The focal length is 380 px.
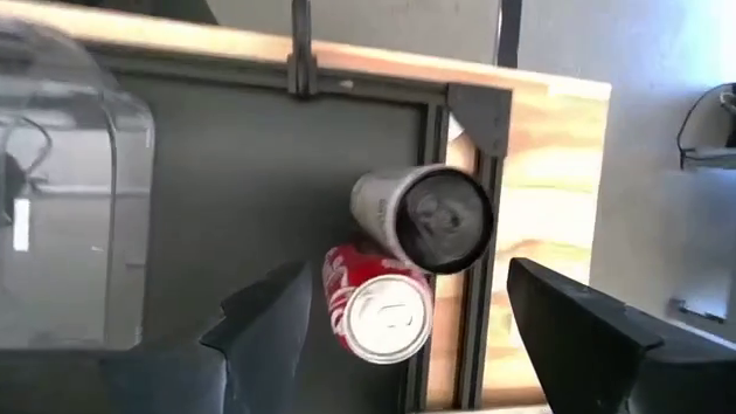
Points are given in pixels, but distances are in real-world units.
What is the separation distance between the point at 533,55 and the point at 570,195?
3.601ft

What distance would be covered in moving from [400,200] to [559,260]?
0.876 ft

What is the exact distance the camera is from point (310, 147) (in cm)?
33.1

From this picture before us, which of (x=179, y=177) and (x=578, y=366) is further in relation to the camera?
(x=179, y=177)

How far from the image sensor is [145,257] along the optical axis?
0.313 metres

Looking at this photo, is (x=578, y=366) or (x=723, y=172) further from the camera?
(x=723, y=172)

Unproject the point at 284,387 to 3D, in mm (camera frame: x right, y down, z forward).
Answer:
(-19, 41, 85)

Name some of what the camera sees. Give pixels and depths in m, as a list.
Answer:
- red can (380, 304): 0.219 m

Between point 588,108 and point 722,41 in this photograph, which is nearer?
point 588,108

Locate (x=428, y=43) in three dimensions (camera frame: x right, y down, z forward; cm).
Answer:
(19.0, -51.2, 119.2)

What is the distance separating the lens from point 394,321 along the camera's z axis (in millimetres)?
221

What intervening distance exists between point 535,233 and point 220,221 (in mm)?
296

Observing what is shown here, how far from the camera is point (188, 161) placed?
0.314 m

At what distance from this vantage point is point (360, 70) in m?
0.311

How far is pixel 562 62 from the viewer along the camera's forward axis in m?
1.308

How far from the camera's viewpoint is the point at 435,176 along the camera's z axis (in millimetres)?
189

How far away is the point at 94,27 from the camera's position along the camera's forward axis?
27.5 centimetres

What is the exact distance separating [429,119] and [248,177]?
164 mm
